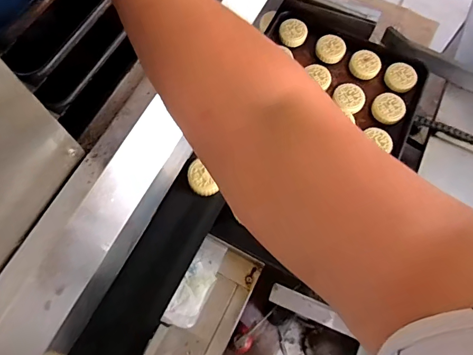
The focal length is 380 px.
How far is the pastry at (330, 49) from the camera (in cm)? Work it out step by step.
Endpoints: (314, 49), (346, 49)
Actual size ~ 8.0 cm
Apparent size = 346 - 314 = 32 px
Distance = focal length * actual size / apparent size = 380 * 8.0 / 32 = 95.0 cm
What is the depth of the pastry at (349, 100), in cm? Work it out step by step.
Endpoints: (338, 85), (360, 110)
Actual size ~ 7.9 cm
Apparent size = sqrt((360 - 338)**2 + (110 - 85)**2) = 33 px
Distance = focal length * actual size / apparent size = 380 * 7.9 / 33 = 91.0 cm
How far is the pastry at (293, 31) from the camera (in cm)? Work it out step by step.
Endpoints: (292, 18), (292, 48)
Actual size ~ 7.7 cm
Apparent size = 48 - 18 = 30 px
Distance = focal length * actual size / apparent size = 380 * 7.7 / 30 = 97.5 cm
